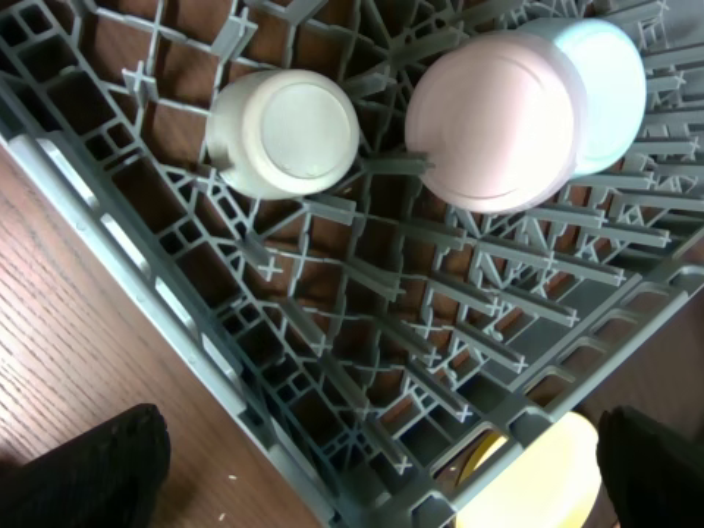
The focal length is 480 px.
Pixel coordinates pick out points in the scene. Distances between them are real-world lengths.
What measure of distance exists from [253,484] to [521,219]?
0.31 m

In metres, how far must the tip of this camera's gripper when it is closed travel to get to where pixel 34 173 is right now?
0.19

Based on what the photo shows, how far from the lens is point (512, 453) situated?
339mm

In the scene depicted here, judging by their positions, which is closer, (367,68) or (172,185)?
(172,185)

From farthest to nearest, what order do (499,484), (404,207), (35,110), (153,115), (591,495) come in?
(591,495) > (499,484) > (404,207) > (153,115) > (35,110)

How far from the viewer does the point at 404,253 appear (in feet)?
1.24

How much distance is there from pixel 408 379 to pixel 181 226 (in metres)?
0.21

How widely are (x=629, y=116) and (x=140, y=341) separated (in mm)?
369

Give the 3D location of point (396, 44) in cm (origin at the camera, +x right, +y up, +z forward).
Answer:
(3.2, 15.5, 33.6)

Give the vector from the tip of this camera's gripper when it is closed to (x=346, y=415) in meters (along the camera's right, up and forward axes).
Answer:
(-0.008, -0.089, 0.292)

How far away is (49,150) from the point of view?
0.698 feet

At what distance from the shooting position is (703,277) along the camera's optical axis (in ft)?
1.26

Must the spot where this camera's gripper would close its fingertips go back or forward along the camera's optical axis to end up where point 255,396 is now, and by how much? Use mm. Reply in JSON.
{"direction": "forward", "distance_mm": 190}

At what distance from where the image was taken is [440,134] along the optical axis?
0.29 metres

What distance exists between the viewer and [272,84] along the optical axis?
0.22 m

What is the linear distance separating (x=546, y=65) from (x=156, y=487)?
0.888 ft

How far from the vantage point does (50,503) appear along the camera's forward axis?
6.8 centimetres

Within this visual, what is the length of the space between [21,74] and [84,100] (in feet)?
0.10

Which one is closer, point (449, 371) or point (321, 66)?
point (321, 66)

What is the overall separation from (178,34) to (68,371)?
0.22 metres

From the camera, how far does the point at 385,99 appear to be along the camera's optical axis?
1.121ft

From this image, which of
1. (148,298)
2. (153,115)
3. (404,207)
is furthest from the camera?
(404,207)

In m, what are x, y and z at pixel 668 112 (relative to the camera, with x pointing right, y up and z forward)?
(0.300, 0.144, 0.432)

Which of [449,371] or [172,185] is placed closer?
[172,185]

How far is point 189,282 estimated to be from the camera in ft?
1.06

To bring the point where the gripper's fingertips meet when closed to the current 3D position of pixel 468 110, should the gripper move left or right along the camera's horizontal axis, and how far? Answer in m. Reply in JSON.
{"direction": "right", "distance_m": 0.065}

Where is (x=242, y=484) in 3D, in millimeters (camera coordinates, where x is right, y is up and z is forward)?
(-84, -170, 370)
